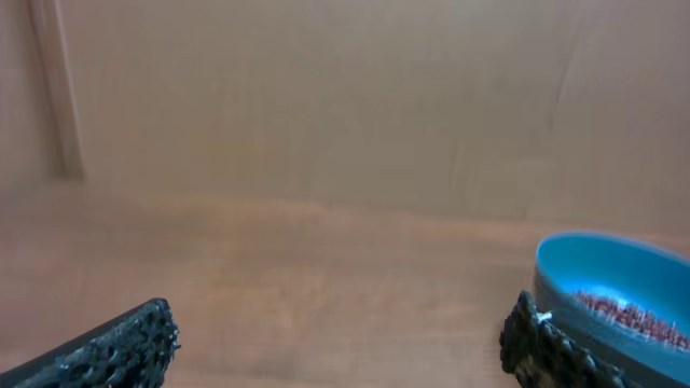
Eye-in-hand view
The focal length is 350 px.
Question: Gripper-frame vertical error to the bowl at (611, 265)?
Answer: Down by 16.0 centimetres

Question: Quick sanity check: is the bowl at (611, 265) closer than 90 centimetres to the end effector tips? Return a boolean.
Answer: True

